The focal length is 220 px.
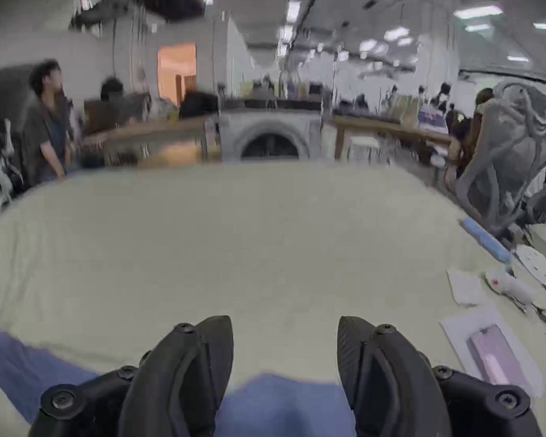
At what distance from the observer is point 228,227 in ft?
1.60

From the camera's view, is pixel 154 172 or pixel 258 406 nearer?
pixel 258 406

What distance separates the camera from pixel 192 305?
302mm

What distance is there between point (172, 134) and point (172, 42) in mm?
5729

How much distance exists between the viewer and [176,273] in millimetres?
360

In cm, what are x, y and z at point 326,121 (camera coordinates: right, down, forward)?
(30.6, -56.2, 119.4)

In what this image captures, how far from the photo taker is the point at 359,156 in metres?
2.23

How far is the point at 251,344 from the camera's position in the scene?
0.25 m

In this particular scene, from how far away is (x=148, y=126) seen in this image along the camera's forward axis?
1.03 m

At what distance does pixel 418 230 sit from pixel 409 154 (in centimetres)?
414.0

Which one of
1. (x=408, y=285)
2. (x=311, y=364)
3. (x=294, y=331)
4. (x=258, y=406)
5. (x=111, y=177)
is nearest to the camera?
(x=258, y=406)

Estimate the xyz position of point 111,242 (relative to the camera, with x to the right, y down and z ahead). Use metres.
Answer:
(-0.368, 0.053, 0.425)

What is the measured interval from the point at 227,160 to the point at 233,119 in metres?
0.25

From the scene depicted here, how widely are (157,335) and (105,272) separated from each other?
0.19 m

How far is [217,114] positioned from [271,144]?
1.177ft

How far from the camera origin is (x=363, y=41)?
590.7cm

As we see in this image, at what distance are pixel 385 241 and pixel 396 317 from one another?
0.20 meters

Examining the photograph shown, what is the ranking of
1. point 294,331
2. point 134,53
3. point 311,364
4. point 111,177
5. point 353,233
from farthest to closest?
point 134,53
point 111,177
point 353,233
point 294,331
point 311,364

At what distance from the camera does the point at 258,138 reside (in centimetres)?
124.8

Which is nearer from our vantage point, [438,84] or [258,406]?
[258,406]

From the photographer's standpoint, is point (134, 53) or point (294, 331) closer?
point (294, 331)

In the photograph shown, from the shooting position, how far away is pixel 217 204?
23.33 inches

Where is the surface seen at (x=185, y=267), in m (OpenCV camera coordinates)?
(-0.155, 0.087, 0.373)
